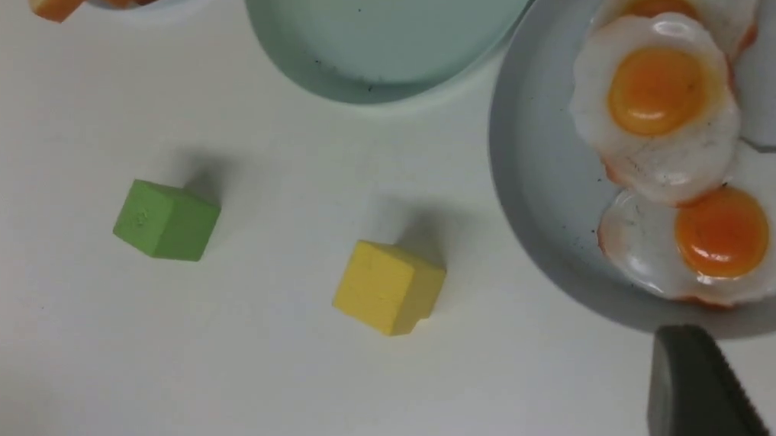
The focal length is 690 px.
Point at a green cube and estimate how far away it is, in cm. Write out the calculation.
Position in the image: (168, 219)
Opposite edges: (151, 256), (180, 189)
Size in pixels = √((180 - 151)² + (256 - 189)²) = 73 px
Physical size ≈ 4.0 cm
Depth = focal length · physical size / size in pixels = 690 · 4.0 / 73 = 37.8 cm
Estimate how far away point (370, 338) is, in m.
0.356
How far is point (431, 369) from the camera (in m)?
0.341
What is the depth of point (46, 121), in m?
0.468
